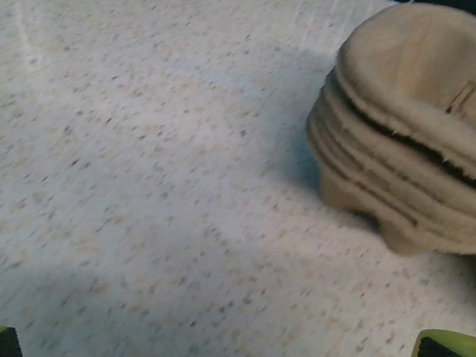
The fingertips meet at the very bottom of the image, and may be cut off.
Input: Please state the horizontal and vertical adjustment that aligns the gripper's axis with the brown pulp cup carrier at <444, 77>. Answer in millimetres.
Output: Shift 115 millimetres right and 39 millimetres up.
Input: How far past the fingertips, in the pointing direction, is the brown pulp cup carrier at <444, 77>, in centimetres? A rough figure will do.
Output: Around 14 centimetres to go.
